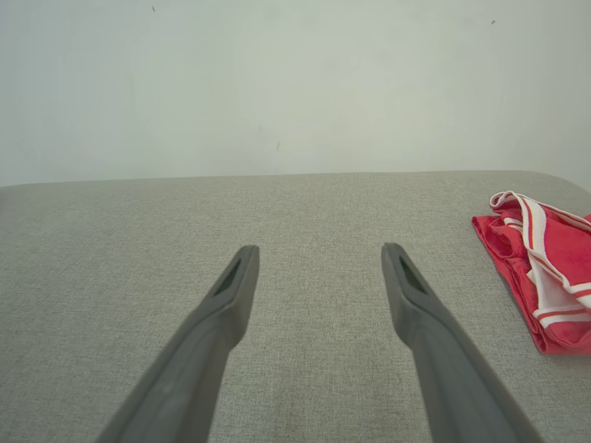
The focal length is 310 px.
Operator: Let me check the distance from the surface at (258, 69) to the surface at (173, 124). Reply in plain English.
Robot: Straight-line distance, the surface at (258, 69) to the surface at (173, 124): 20.8 centimeters.
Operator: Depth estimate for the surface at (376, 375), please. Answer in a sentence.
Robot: The surface at (376, 375) lies at roughly 18.1 centimeters from the camera.
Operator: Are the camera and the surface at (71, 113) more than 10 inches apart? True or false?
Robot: True
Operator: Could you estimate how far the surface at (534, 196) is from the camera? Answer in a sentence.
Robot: Seen from the camera, the surface at (534, 196) lies at a depth of 35.9 centimeters.
